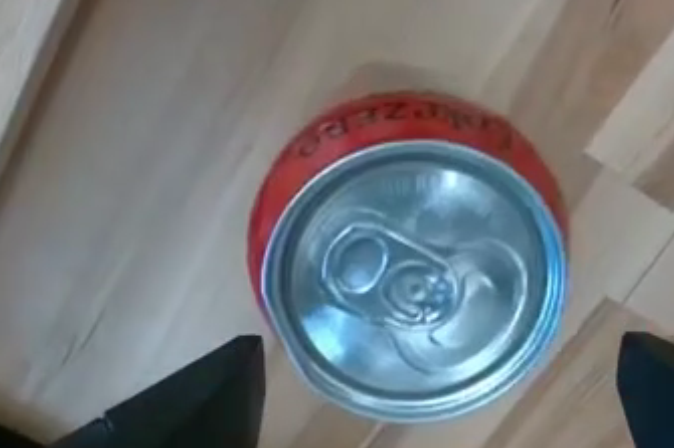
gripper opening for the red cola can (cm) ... 6
